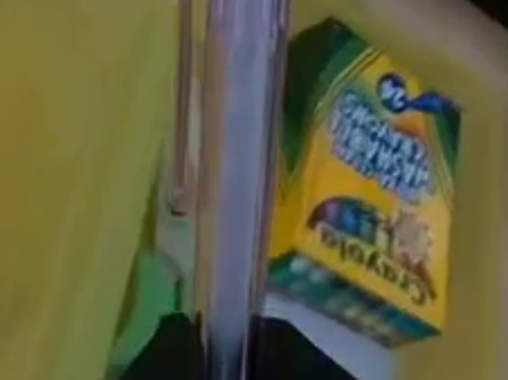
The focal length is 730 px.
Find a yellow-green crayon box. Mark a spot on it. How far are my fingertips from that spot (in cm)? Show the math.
Where the fingertips would meet: pixel (225, 364), depth ~ 11.0 cm
Yellow-green crayon box: pixel (360, 183), depth ~ 25.5 cm
Ahead = object depth - fingertip depth = 25.5 - 11.0 = 14.5 cm
Right of the fingertips ~ 6.1 cm
Down from the fingertips ~ -3.8 cm
Distance = sqrt(ahead**2 + right**2 + down**2) = sqrt(14.5**2 + 6.1**2 + (-3.8)**2) = 16.2 cm
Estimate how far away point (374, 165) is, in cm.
26.1
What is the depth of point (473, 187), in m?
0.317
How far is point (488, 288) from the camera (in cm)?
30.7
